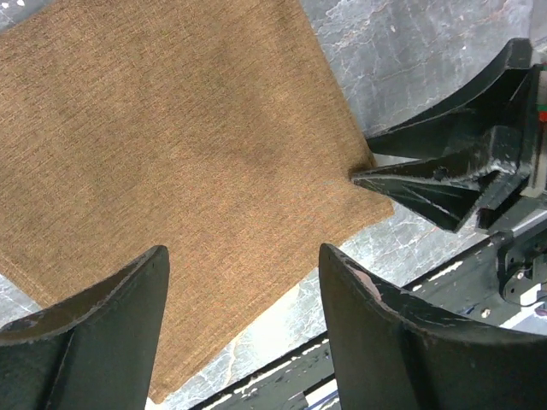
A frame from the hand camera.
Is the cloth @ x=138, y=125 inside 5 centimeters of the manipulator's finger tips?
No.
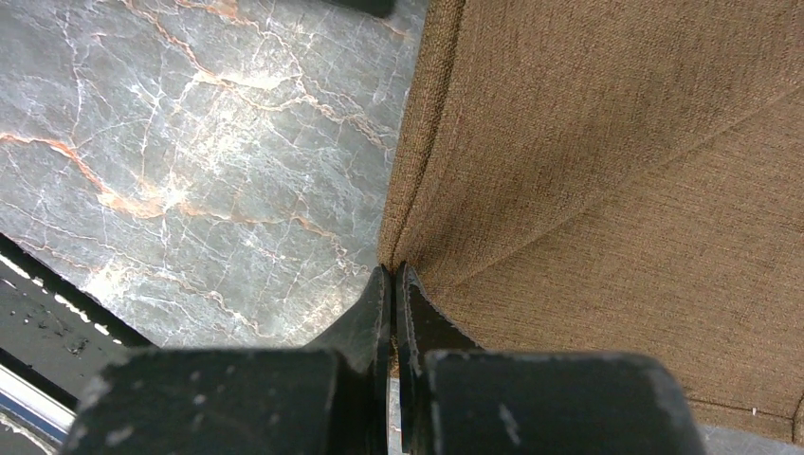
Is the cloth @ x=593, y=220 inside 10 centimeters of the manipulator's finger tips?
Yes.
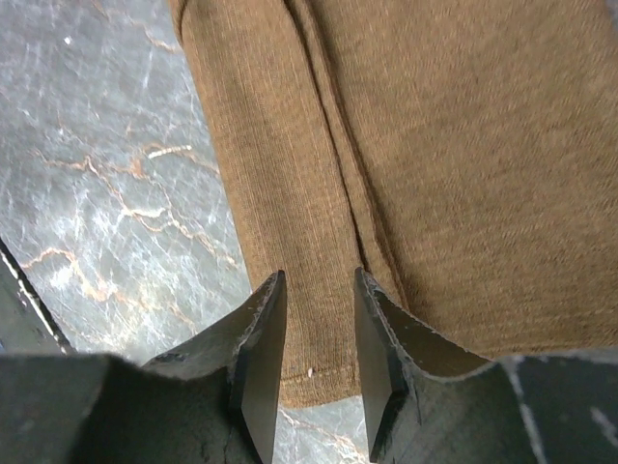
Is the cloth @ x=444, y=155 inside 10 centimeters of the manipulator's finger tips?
Yes.
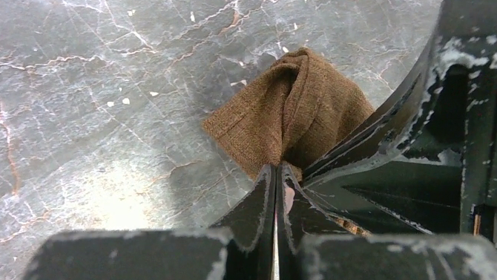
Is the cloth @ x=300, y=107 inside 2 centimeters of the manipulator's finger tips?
No.
